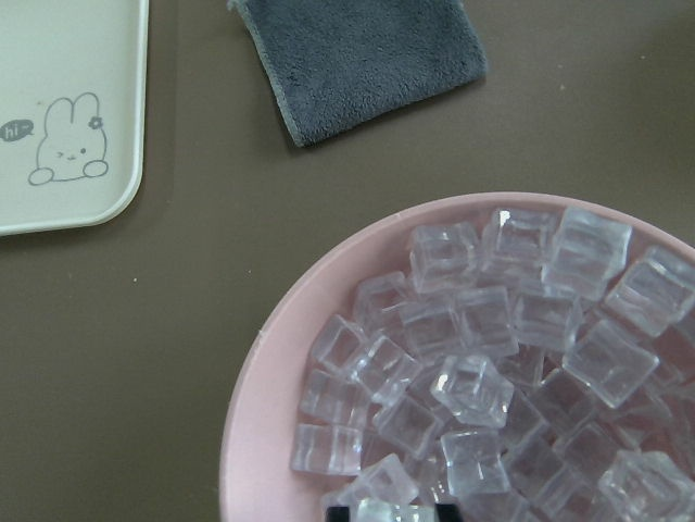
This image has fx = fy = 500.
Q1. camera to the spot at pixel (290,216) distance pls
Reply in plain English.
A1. Relative to the camera, the spot at pixel (290,216) sits at a depth of 33.0cm.

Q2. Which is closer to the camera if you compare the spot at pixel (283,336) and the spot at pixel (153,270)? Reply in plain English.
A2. Looking at the spot at pixel (283,336) and the spot at pixel (153,270), the camera sits closer to the spot at pixel (283,336).

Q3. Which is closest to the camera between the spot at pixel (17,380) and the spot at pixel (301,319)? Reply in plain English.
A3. Between the spot at pixel (301,319) and the spot at pixel (17,380), the nearer to the camera turns out to be the spot at pixel (301,319).

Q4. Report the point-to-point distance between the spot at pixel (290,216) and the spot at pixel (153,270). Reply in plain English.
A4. As the crow flies, the spot at pixel (290,216) to the spot at pixel (153,270) is 9.8cm.

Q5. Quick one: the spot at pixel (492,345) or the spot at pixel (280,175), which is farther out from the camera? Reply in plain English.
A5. Of the pair the spot at pixel (280,175) and the spot at pixel (492,345), the one farther out is the spot at pixel (280,175).

